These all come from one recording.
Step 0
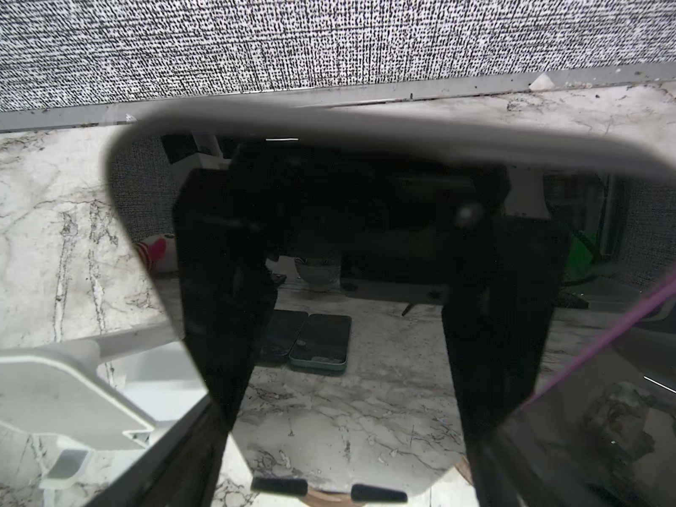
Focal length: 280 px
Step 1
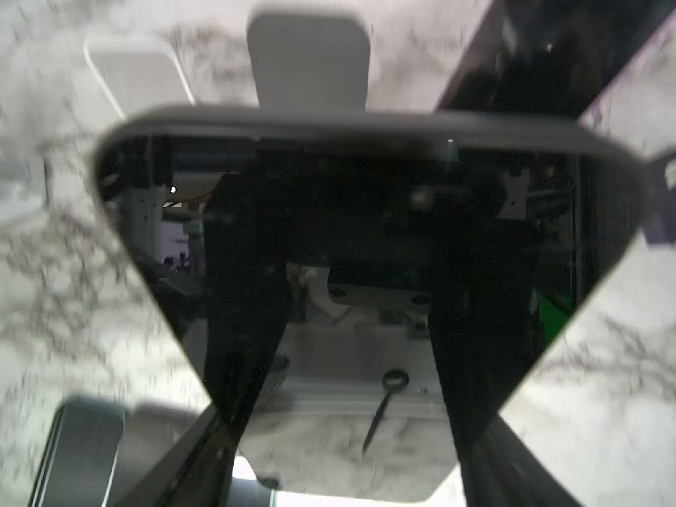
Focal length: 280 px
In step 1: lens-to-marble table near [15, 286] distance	11.9 inches
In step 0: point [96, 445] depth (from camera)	6.0 inches
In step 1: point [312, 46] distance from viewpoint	5.7 inches
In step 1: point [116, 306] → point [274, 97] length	10.0 inches
